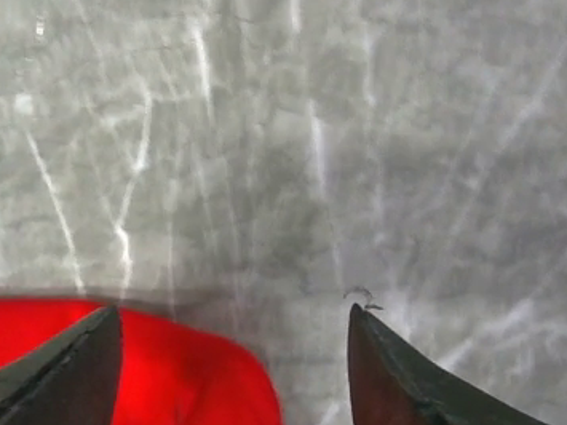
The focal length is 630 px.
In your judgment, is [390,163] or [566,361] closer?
[390,163]

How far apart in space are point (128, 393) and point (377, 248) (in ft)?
0.275

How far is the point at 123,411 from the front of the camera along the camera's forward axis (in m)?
0.179

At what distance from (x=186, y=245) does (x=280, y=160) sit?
0.035 meters

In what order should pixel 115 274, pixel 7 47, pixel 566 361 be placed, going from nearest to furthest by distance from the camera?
pixel 7 47, pixel 115 274, pixel 566 361

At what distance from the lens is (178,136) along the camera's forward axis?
0.548ft

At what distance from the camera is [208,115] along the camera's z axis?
0.167 meters

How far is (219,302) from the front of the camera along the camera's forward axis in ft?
0.598

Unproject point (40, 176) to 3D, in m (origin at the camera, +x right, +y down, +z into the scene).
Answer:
(-0.065, -0.010, 0.165)

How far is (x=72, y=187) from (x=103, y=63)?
3.4 cm

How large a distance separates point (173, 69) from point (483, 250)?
103 millimetres

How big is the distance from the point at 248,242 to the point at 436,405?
0.319 feet

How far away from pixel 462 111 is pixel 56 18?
0.109 m

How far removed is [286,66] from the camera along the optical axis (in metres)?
0.166

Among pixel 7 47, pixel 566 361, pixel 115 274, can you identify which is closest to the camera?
pixel 7 47

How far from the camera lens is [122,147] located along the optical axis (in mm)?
166

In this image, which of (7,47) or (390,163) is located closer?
(7,47)

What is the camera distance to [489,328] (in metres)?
0.198

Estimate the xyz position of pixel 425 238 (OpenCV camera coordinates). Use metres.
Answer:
(0.041, 0.008, 0.186)

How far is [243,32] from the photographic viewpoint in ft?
0.531

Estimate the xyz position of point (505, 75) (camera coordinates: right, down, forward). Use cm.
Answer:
(6.0, -3.7, 17.5)

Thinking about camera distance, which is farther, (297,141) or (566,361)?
(566,361)

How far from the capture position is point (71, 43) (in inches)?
6.17
